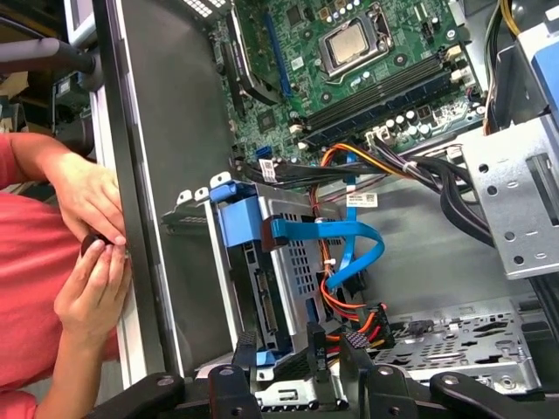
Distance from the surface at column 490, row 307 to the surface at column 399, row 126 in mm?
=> I'd say 173 mm.
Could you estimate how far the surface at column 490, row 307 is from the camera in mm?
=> About 284 mm from the camera.
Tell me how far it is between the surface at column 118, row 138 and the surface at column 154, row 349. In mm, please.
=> Looks like 159 mm.
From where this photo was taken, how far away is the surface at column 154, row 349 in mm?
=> It's 232 mm away.
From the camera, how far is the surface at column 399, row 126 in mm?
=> It's about 311 mm away.
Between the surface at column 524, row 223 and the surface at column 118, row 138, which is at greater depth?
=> The surface at column 118, row 138, it's more distant.
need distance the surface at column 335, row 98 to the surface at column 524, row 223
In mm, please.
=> Just about 244 mm.
